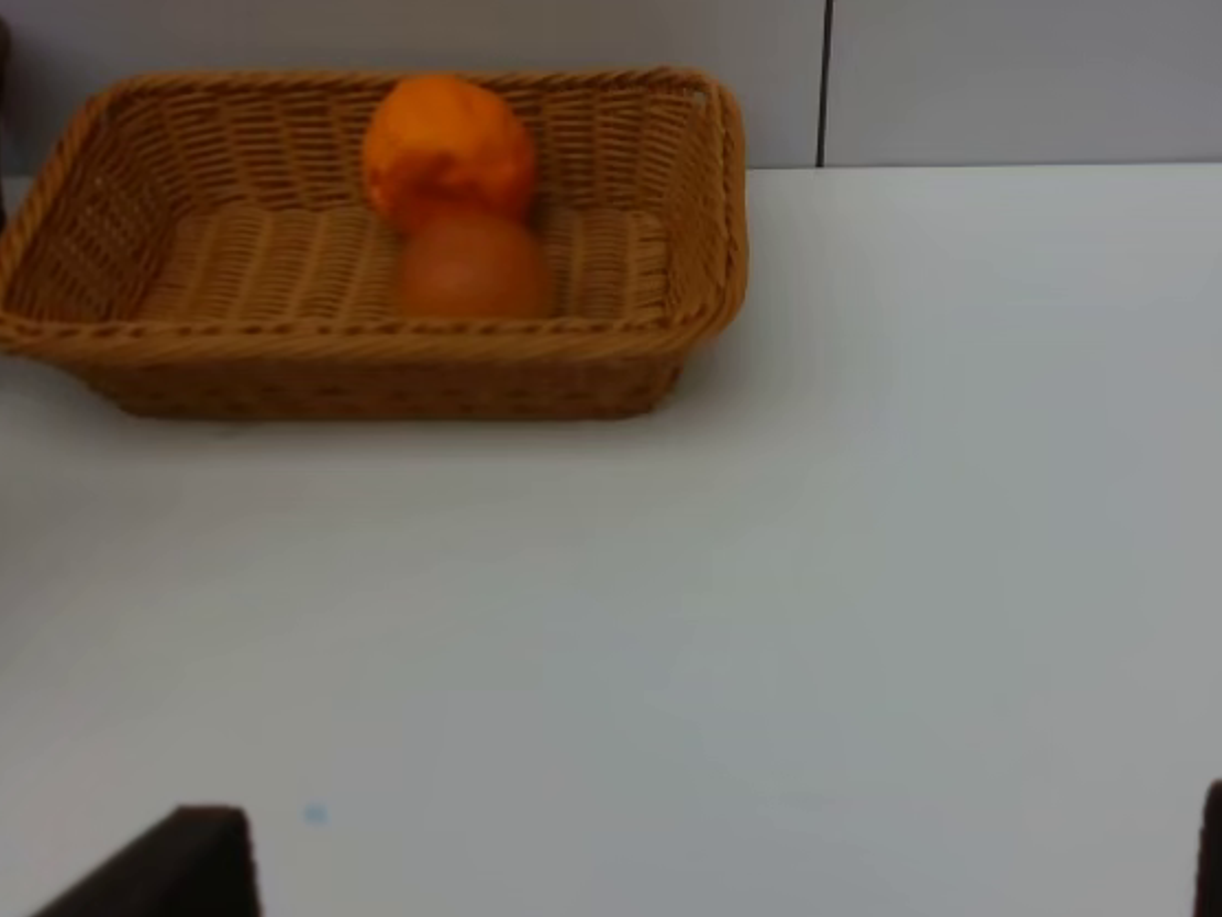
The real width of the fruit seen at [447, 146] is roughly 72 millimetres.
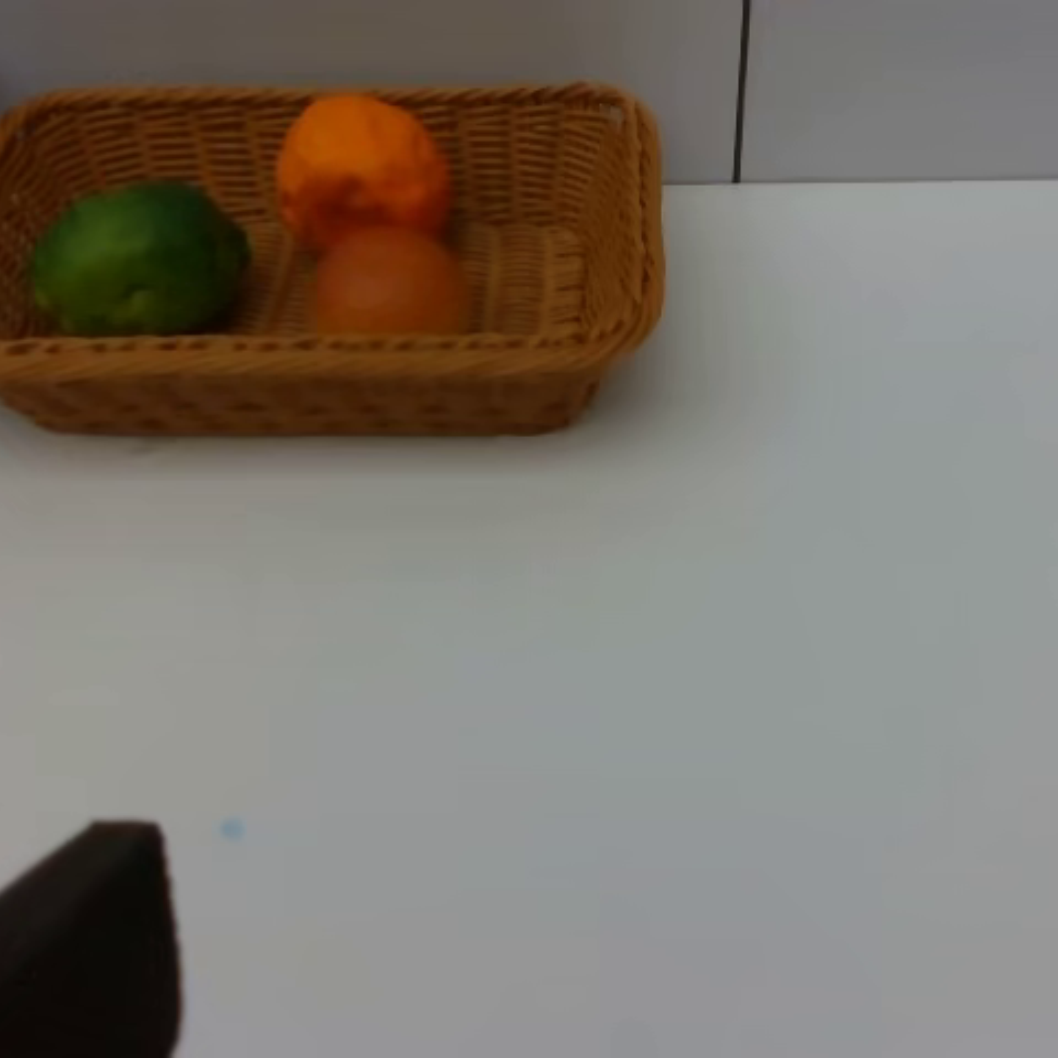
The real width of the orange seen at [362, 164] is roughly 72 millimetres.
